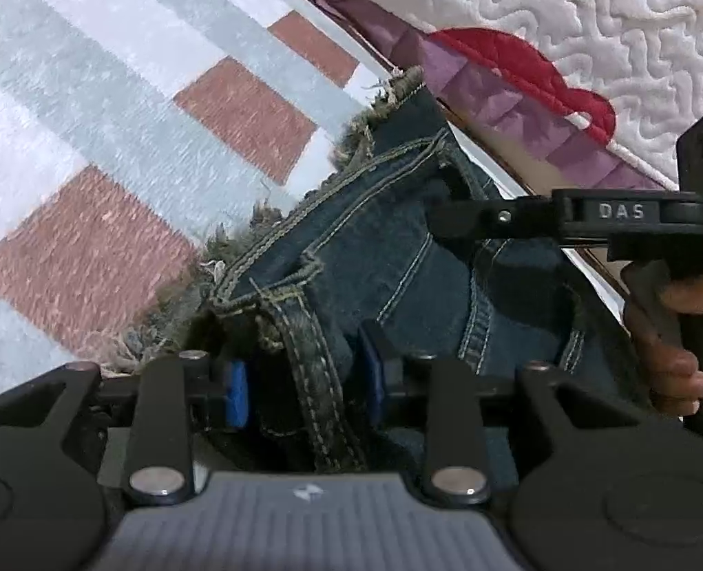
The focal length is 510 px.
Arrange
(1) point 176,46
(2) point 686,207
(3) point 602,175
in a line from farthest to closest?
(3) point 602,175 > (1) point 176,46 > (2) point 686,207

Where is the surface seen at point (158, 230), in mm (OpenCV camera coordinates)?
(-72, -20, 183)

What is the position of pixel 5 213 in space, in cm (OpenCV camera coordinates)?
(-11.4, -2.1, 14.2)

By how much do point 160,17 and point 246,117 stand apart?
8.3 cm

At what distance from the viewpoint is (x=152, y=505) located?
6.1cm

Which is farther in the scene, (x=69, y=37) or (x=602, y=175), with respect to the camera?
(x=602, y=175)

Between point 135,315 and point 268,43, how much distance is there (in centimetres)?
22.4

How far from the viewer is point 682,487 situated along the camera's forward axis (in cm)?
5.8

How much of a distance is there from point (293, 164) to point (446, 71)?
0.23 metres

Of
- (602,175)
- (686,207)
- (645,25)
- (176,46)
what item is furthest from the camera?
(602,175)

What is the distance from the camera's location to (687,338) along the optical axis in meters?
0.22

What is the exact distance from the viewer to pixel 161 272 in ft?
0.57

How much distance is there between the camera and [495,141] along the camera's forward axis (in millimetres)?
452

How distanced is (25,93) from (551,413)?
8.22 inches

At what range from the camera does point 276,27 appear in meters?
0.33

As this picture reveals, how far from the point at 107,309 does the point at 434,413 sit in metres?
0.12

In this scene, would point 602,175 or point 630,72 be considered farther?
point 602,175

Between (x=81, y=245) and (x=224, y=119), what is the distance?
112 mm

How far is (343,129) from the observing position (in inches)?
12.08

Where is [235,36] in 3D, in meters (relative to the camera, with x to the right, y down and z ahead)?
(-0.071, -0.153, 0.284)

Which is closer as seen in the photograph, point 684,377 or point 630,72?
point 684,377

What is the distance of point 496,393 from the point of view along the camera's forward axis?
0.10m

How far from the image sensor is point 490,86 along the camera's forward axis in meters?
0.42
